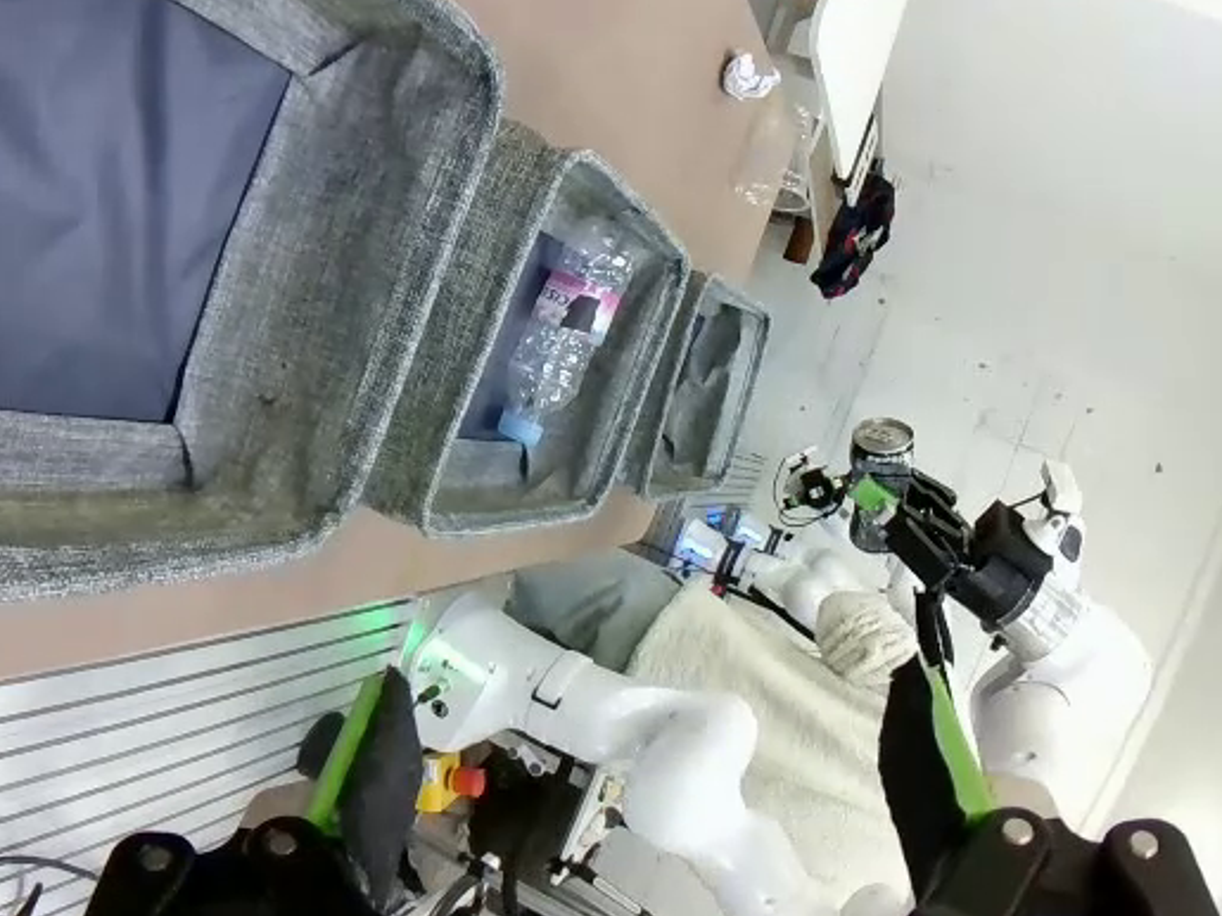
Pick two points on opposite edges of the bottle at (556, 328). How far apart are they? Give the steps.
Actual size ≈ 5.1 cm
Edges: (531, 317), (596, 347)
Apparent size = sqrt((596 - 531)^2 + (347 - 317)^2) = 72 px
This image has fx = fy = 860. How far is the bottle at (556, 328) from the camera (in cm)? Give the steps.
Distance = focal length * actual size / apparent size = 860 * 5.1 / 72 = 60.9 cm
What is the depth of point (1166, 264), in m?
3.12
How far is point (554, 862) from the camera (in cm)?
201.9
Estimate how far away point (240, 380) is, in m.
0.36
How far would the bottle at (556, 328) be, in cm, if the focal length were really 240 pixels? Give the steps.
Distance = focal length * actual size / apparent size = 240 * 5.1 / 72 = 17.0 cm
